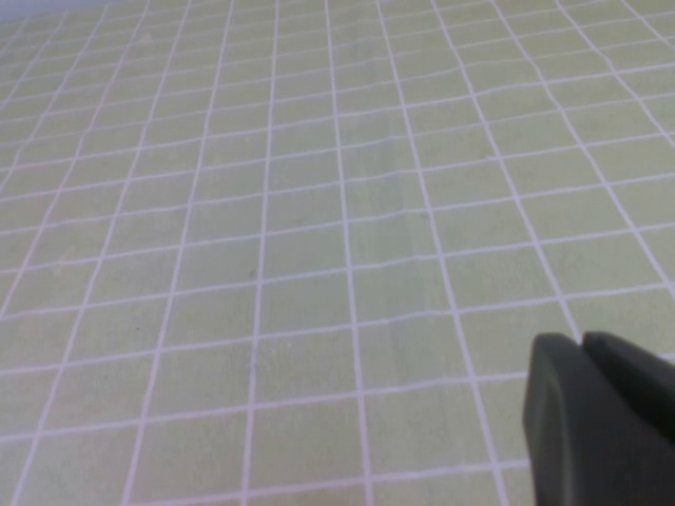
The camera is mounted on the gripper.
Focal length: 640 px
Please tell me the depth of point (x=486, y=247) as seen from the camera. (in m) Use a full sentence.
Point (x=486, y=247) appears at a camera distance of 0.359 meters.
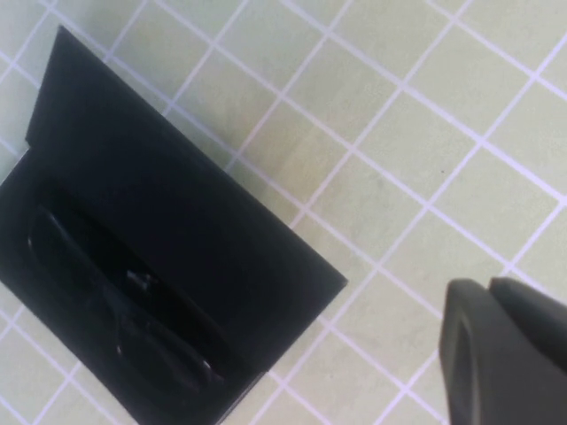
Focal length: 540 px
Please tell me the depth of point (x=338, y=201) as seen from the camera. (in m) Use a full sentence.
Point (x=338, y=201) appears at a camera distance of 0.305 meters.
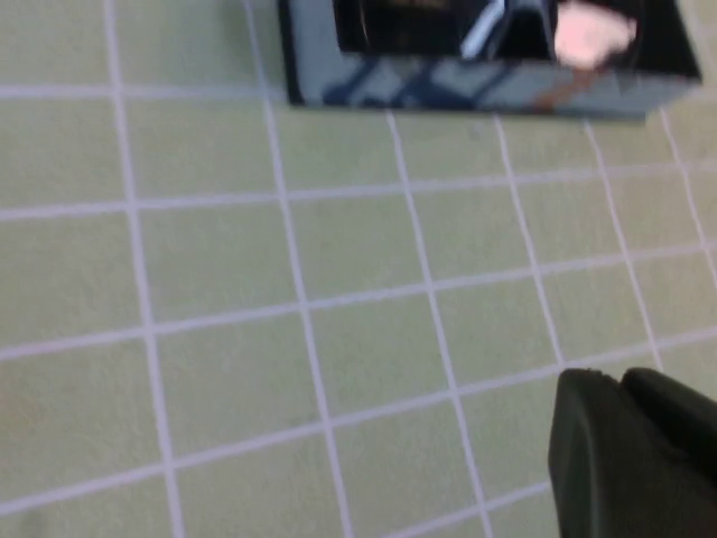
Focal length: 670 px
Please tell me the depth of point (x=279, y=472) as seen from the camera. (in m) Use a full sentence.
Point (x=279, y=472) appears at a camera distance of 0.202 meters.
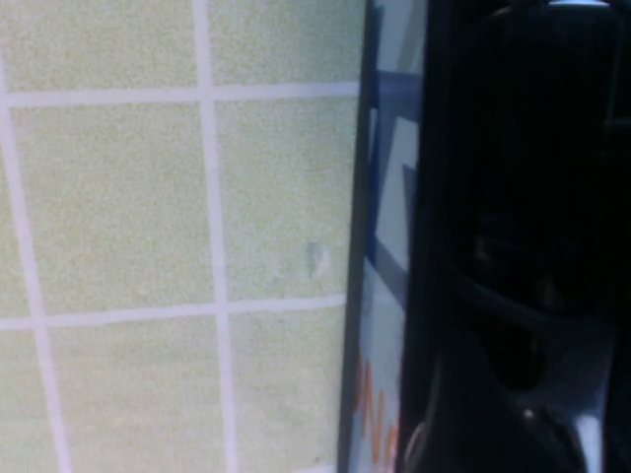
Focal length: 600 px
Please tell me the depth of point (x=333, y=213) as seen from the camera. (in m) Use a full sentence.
Point (x=333, y=213) appears at a camera distance of 0.155 meters.
